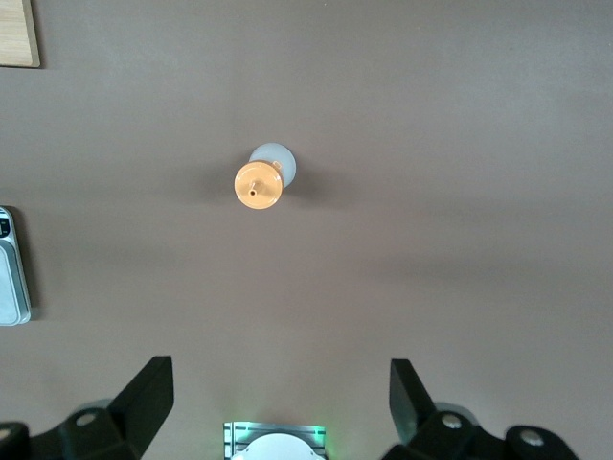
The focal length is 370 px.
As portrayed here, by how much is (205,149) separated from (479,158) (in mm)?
411

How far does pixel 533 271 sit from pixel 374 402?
36.5 centimetres

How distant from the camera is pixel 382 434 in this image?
0.71m

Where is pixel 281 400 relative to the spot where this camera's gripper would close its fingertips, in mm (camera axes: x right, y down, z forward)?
(-41, 255, 526)

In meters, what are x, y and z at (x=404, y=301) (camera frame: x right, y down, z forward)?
(0.162, 0.118, 0.627)

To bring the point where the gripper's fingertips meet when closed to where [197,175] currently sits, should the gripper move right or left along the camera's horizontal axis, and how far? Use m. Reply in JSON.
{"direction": "left", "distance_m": 0.159}

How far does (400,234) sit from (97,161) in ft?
1.58

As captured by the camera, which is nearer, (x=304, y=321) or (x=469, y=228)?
(x=469, y=228)

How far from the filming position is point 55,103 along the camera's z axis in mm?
534

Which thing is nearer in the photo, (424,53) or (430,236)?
(424,53)

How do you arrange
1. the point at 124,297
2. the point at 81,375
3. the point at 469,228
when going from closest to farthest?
the point at 469,228
the point at 124,297
the point at 81,375

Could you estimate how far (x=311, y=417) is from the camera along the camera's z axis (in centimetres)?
70.2

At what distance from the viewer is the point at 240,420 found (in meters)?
0.70

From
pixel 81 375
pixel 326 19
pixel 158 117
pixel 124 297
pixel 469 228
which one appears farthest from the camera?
pixel 81 375

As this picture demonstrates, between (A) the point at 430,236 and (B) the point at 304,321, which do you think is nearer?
(A) the point at 430,236

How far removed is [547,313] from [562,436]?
27.9 centimetres

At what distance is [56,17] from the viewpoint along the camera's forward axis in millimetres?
501

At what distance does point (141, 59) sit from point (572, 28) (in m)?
0.60

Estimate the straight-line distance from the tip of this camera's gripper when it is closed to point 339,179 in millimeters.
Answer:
429

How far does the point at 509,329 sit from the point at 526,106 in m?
0.37

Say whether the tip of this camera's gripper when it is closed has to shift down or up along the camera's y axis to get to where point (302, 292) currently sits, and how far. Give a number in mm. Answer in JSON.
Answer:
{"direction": "down", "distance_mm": 43}

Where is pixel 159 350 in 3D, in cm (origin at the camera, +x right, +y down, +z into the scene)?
(-26.7, 21.2, 65.9)

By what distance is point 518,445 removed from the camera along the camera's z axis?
0.306 feet

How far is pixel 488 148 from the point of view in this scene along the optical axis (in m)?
0.55

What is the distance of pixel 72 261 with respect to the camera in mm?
608

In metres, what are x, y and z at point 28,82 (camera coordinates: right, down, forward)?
(-0.401, -0.213, 0.525)

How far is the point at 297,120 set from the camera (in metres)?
0.54
